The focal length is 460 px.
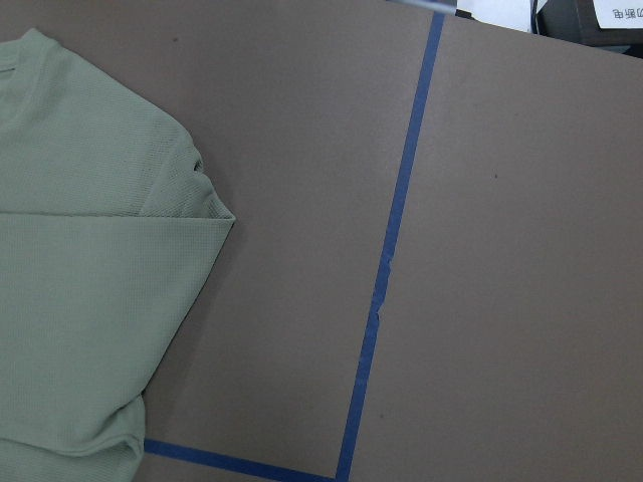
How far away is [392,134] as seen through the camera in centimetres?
39.3

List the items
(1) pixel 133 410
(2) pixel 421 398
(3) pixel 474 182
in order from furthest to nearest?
(3) pixel 474 182
(2) pixel 421 398
(1) pixel 133 410

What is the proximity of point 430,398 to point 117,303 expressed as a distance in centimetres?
25.5

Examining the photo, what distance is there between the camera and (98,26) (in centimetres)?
39.6

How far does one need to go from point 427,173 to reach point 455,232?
0.055 m

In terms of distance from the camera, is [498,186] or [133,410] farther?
[498,186]

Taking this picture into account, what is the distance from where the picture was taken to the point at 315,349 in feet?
1.194

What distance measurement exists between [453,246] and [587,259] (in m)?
0.112

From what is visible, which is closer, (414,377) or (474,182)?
(414,377)

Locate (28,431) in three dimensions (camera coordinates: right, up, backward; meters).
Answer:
(-0.215, -0.140, -0.337)

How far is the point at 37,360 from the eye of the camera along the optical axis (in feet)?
1.140

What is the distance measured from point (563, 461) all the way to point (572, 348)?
3.41 inches

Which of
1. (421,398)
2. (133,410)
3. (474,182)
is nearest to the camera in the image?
(133,410)

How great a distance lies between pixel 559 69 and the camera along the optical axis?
0.407 m

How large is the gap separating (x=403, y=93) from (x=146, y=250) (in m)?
0.250

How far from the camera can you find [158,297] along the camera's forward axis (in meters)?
0.364

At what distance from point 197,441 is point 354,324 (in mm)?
147

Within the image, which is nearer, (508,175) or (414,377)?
(414,377)

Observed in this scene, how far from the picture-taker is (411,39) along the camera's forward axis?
0.405 m

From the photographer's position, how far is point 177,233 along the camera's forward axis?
0.373 m

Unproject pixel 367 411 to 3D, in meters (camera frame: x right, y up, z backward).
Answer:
(0.034, -0.132, -0.358)

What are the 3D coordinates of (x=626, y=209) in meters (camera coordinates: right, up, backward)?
(0.257, 0.026, -0.392)

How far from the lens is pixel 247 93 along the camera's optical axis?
39.2 cm
